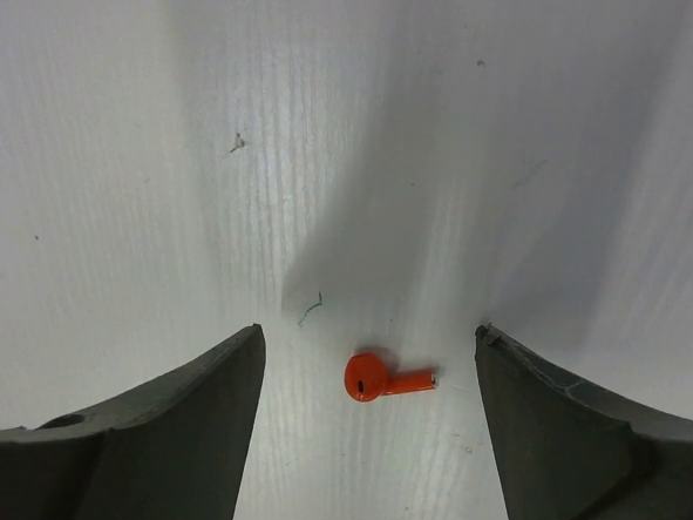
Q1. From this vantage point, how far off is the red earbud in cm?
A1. 16.0cm

